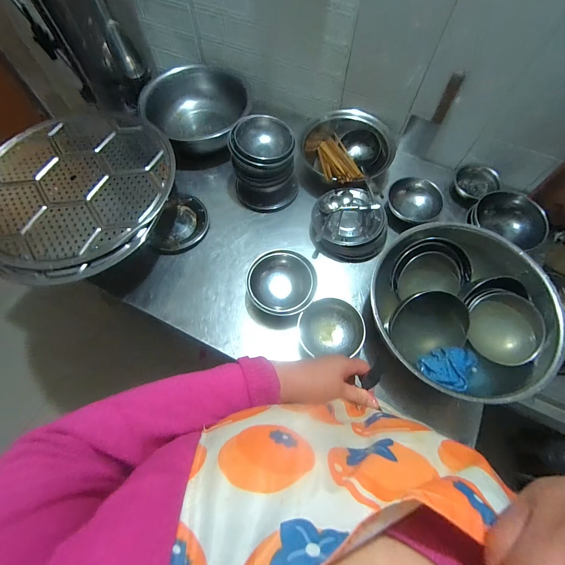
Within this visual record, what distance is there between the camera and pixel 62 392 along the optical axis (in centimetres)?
144.9

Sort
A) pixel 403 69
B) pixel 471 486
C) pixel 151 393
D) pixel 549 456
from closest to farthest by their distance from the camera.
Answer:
1. pixel 471 486
2. pixel 151 393
3. pixel 403 69
4. pixel 549 456

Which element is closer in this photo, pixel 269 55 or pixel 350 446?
pixel 350 446

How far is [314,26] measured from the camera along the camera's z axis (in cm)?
74.5

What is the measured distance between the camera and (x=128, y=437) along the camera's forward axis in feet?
0.813

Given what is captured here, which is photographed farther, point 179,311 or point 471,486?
point 179,311

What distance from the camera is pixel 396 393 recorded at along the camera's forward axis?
2.150 ft

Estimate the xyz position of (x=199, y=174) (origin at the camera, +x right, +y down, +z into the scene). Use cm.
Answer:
(-25.6, -33.2, 88.7)

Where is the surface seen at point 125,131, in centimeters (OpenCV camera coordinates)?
(-43.3, -41.7, 79.8)

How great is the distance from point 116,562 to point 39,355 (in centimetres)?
174.2

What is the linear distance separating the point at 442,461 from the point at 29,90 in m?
2.307

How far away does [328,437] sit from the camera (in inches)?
8.99

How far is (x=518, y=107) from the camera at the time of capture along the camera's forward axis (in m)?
0.708

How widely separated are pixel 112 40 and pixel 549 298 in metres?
1.271

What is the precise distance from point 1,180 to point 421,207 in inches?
43.10

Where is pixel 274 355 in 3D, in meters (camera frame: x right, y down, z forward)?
(-0.019, 0.174, 0.692)

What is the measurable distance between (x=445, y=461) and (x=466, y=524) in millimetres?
79

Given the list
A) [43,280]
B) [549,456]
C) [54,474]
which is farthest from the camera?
[549,456]

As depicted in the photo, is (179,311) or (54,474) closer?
(54,474)

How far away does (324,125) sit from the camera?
87.9 cm

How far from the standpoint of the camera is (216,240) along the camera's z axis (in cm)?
80.2

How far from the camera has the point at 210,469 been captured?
0.191m

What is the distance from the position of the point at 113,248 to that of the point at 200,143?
56.0cm
